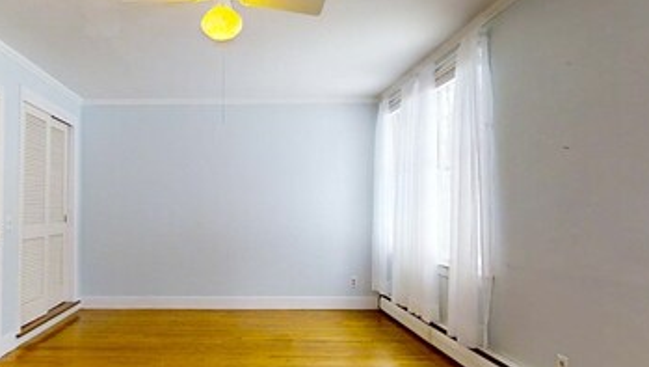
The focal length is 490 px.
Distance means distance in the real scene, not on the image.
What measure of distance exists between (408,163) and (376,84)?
0.90m

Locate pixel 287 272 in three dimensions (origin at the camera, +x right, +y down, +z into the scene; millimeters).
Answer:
(-448, 986, 5344)

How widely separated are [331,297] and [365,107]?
2120 mm

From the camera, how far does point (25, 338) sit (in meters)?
3.52

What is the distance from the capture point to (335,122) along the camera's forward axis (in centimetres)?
550

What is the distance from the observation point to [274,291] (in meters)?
5.31

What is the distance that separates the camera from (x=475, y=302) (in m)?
3.33

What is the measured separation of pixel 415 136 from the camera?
437cm

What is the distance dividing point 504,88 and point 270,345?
97.6 inches

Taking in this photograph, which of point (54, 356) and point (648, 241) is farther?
point (54, 356)

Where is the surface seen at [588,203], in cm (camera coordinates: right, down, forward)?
(115, 10, 249)

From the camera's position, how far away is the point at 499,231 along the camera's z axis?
3.16 meters

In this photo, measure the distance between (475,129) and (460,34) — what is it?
0.74m

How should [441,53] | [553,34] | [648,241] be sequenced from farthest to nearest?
[441,53] > [553,34] > [648,241]

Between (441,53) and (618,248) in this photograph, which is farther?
(441,53)

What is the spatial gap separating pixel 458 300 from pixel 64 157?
385cm

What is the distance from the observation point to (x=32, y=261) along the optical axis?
151 inches

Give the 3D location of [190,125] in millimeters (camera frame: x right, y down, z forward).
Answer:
(-1501, -637, 5190)

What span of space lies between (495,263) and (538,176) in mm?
650

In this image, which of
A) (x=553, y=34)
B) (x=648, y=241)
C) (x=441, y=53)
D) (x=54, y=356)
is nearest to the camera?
(x=648, y=241)

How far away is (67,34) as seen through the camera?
307 centimetres

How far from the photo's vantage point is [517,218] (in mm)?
2996

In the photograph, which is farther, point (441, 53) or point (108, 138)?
point (108, 138)
